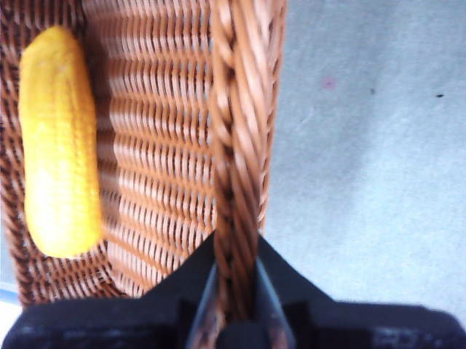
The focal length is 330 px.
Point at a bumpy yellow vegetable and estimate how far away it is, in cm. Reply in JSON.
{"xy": [57, 109], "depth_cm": 20.2}
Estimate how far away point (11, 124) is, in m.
0.217
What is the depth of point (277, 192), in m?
0.309
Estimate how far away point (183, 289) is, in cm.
8.3
